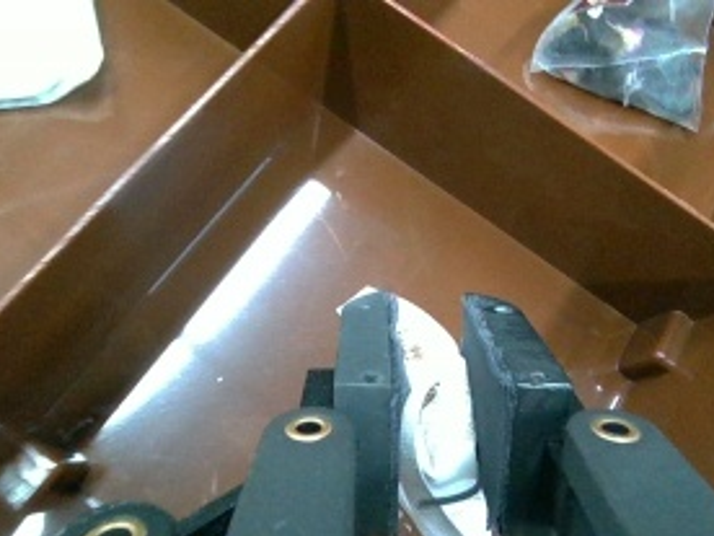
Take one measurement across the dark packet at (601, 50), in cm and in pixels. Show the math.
True size ≈ 5.1 cm
Opposite edges: (539, 41), (705, 66)
Apparent size = √((705 - 539)² + (66 - 41)²) = 168 px
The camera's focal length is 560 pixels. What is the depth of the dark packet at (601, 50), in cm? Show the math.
Distance from the camera = focal length × true size / apparent size = 560 × 5.1 / 168 = 17.0 cm
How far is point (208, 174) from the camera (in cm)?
13.0
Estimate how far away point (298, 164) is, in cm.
16.1
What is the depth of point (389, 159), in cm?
16.7
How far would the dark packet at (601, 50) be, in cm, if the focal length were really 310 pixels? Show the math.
Distance from the camera = focal length × true size / apparent size = 310 × 5.1 / 168 = 9.4 cm
